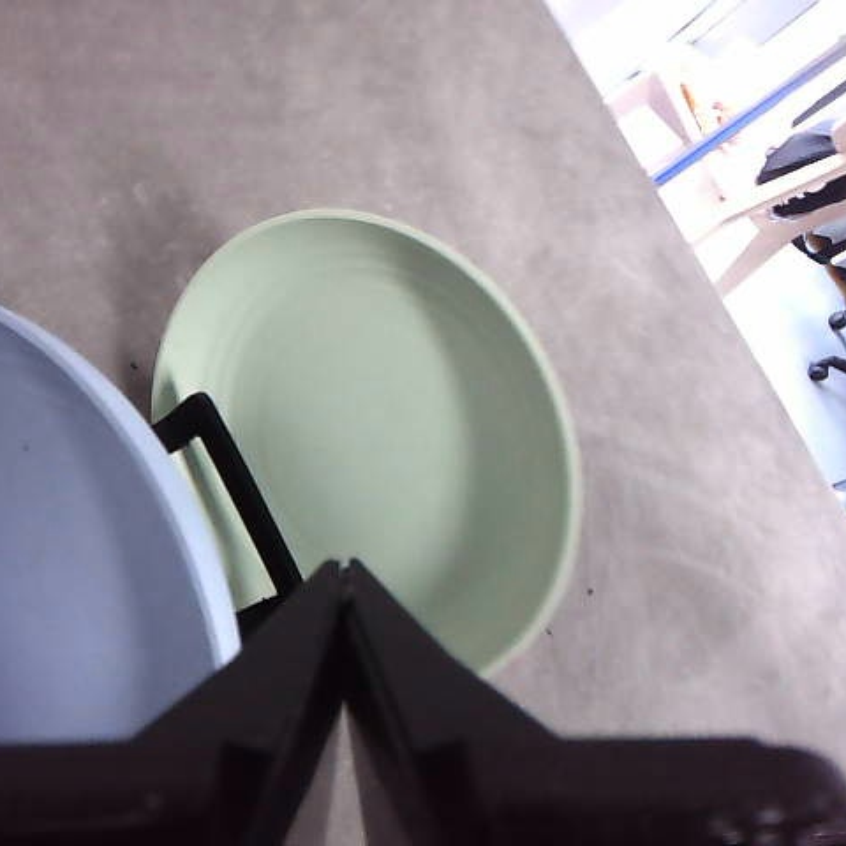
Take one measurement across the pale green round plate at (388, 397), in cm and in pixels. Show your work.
Physical size ≈ 18.5 cm
Opposite edges: (224, 246), (558, 596)
Apparent size = √((558 - 224)² + (596 - 246)²) = 484 px
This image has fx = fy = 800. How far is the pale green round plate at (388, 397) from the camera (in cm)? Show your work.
Depth = focal length × physical size / apparent size = 800 × 18.5 / 484 = 30.6 cm
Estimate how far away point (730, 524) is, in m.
0.642
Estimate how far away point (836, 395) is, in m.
2.602
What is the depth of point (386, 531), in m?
0.336
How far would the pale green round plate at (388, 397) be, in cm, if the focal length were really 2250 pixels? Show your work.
Depth = focal length × physical size / apparent size = 2250 × 18.5 / 484 = 86.0 cm
